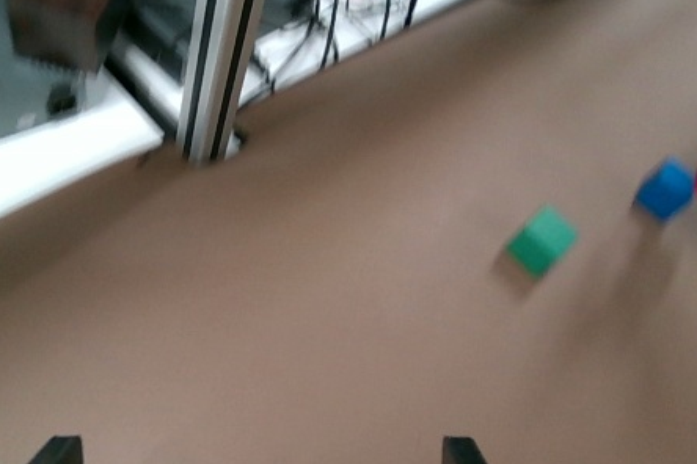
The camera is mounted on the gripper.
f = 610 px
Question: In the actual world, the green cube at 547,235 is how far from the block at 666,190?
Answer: 9.2 inches

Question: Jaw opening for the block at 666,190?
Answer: 2.7 inches

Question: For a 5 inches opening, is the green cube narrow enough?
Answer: yep

